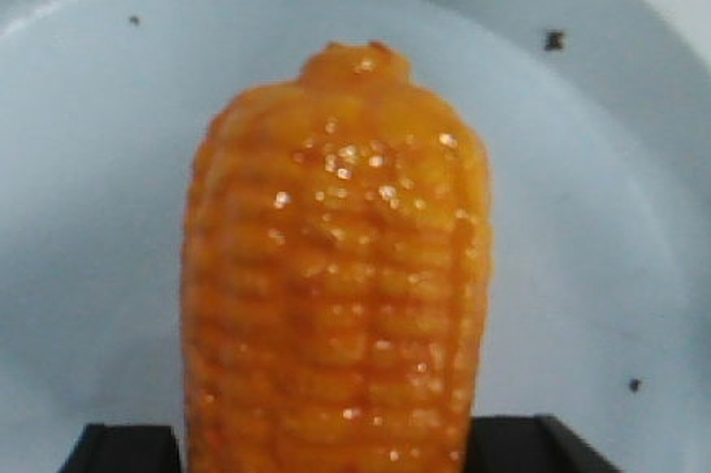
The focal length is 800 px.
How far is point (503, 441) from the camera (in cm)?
10.6
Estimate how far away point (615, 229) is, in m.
0.137
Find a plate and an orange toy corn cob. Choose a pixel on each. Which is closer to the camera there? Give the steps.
Plate: at (7, 99), depth ≈ 13.7 cm
Orange toy corn cob: at (335, 254), depth ≈ 9.3 cm
Compare the depths: 9.3 < 13.7
Closer to the camera: orange toy corn cob
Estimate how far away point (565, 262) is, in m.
0.138
